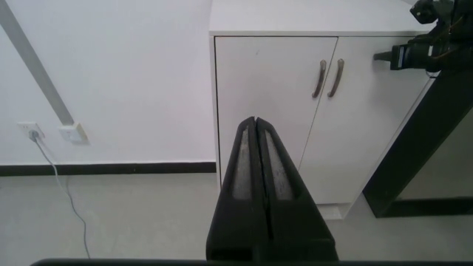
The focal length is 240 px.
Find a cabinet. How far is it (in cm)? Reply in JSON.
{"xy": [273, 89], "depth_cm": 53.9}
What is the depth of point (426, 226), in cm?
101.0
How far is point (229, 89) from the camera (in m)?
0.526
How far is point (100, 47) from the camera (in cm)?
73.8
